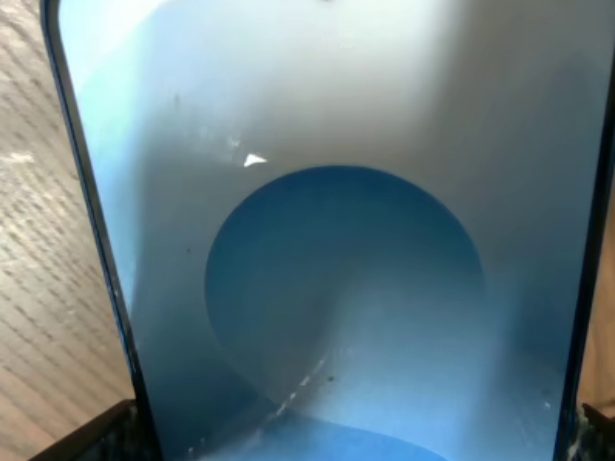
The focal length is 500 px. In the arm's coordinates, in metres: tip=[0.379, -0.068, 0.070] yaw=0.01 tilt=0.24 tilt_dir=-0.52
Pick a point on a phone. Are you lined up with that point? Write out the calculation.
Phone: pixel (356, 256)
Spot straight below the gripper: (354, 433)
Offset right in the image ≈ -0.001 m
Offset up in the image ≈ 0.041 m
Image right, in the arm's axes = (cos(yaw), sin(yaw)) = (cos(0.01), sin(0.01)) = (1.000, 0.010)
Image up, in the arm's axes = (-sin(yaw), cos(yaw)) = (-0.010, 1.000)
Move = offset right * image right + offset up * image up = -0.001 * (1.000, 0.010) + 0.041 * (-0.010, 1.000) = (-0.001, 0.041) m
Goal = tip + move = (0.379, -0.068) + (-0.001, 0.041) = (0.378, -0.027) m
Length of the move = sqrt((-0.001)^2 + 0.041^2) = 0.041 m
Lined up (within 0.02 m)? 0.041 >= 0.02, so no
